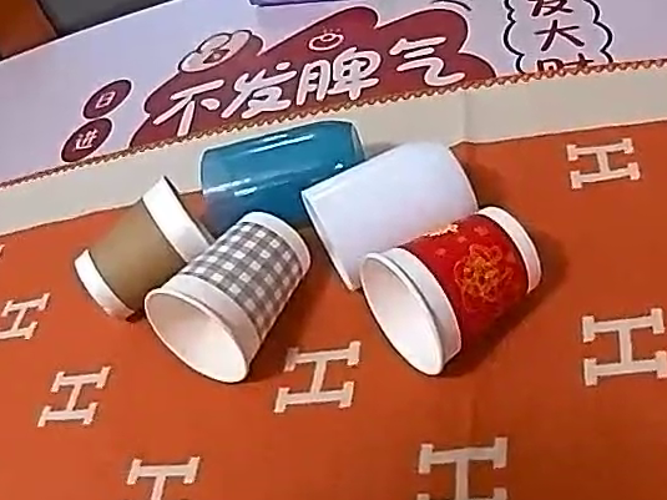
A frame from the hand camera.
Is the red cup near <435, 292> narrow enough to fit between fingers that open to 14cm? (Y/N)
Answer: Y
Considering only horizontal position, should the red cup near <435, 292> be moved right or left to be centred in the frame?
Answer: left
